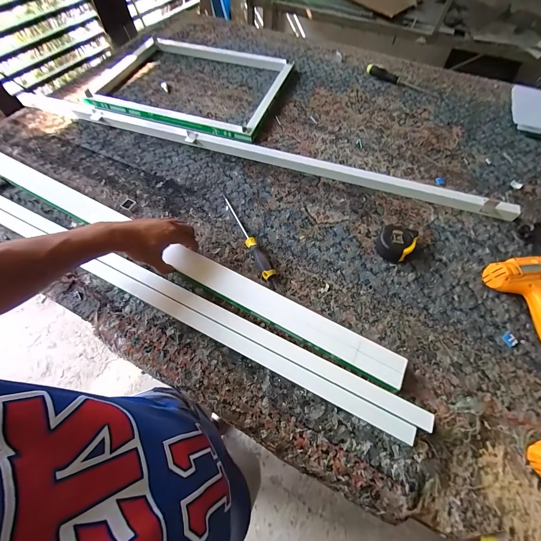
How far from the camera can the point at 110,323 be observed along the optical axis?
0.47 meters

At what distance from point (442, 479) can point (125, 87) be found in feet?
4.07

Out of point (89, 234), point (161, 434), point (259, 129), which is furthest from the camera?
point (259, 129)

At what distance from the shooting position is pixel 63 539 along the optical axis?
0.605ft

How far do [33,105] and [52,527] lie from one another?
108.0 cm

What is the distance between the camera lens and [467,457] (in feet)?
1.24

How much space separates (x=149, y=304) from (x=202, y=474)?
28.9 centimetres

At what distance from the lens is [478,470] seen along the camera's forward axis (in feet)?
1.22

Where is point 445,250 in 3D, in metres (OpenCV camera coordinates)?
(0.364, -0.041, 0.540)

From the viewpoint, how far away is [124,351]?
1.487 ft

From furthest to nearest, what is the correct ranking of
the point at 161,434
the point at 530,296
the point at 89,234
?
the point at 530,296 > the point at 89,234 > the point at 161,434

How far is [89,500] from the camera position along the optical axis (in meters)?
0.21

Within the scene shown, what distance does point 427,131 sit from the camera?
733 mm

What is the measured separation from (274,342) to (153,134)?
65.4cm

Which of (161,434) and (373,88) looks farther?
(373,88)

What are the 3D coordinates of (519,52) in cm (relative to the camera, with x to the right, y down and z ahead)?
(135.4, -118.5, 141.0)

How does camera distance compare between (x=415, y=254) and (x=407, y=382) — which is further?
(x=415, y=254)

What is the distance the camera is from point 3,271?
1.127ft

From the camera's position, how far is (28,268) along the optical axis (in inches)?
14.10

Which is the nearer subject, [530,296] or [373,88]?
[530,296]

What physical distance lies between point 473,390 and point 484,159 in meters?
0.60

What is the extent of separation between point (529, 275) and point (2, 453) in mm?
716

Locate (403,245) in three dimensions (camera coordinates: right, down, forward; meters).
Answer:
(0.253, -0.047, 0.494)
